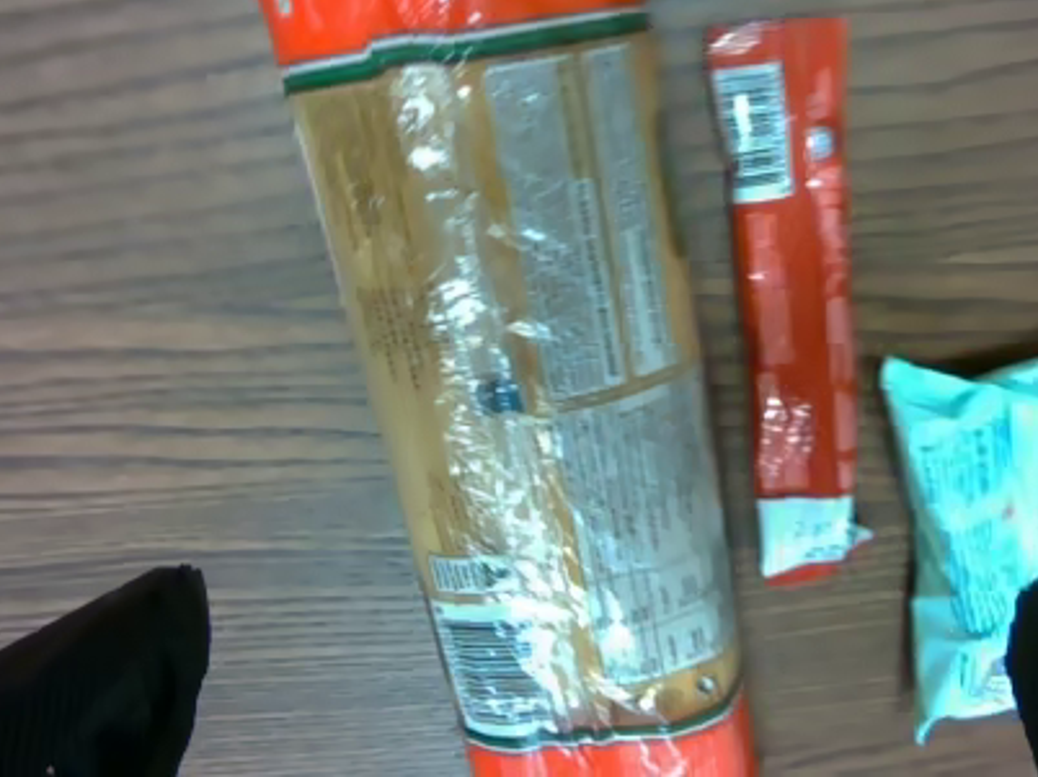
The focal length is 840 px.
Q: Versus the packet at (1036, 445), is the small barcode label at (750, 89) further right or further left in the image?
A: left
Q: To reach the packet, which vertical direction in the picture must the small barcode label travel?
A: down
